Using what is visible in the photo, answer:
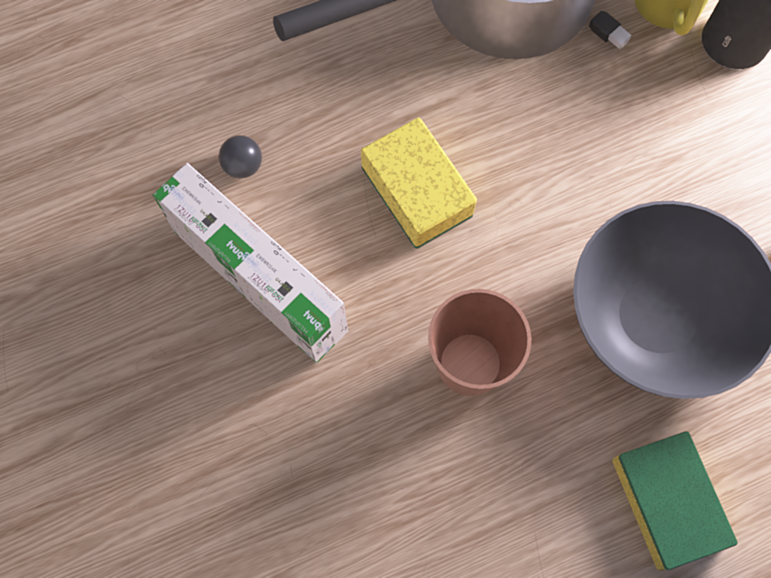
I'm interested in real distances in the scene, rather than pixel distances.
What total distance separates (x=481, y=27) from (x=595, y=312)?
288 mm

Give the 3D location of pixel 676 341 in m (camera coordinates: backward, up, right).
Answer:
(-0.807, -0.046, 0.255)

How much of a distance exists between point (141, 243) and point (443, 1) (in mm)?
365

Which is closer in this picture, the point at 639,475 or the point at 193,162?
the point at 639,475

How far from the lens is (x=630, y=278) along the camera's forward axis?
32.42 inches

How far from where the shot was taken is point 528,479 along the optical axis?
775mm

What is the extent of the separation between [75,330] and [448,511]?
363 millimetres

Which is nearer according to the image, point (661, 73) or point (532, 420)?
point (532, 420)

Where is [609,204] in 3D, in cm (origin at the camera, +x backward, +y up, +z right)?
(-85.1, 7.8, 20.7)

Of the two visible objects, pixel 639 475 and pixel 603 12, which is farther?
pixel 603 12

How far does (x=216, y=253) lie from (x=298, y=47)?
0.27 m

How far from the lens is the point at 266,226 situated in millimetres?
846

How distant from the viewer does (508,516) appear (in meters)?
0.77

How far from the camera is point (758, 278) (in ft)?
2.57

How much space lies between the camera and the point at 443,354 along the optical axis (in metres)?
0.80

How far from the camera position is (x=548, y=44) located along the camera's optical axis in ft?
2.90

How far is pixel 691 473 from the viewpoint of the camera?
29.44 inches
